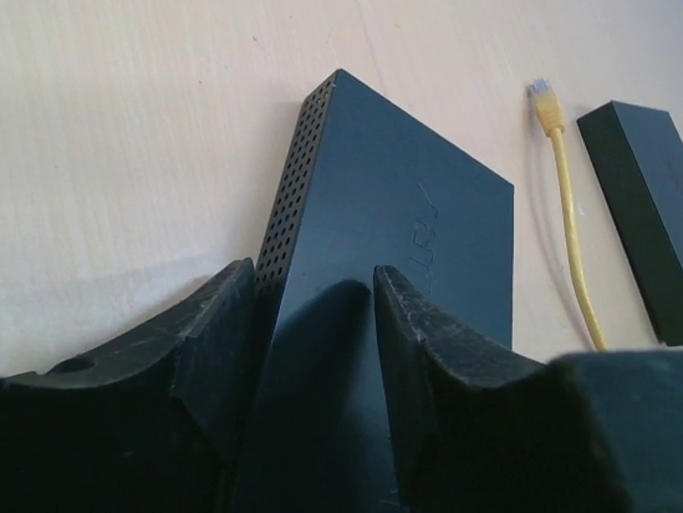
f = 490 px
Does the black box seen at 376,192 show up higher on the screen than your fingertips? Yes.
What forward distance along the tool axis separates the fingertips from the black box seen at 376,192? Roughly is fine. 3 cm in the pointing direction.
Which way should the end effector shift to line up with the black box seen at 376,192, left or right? I'd say right.
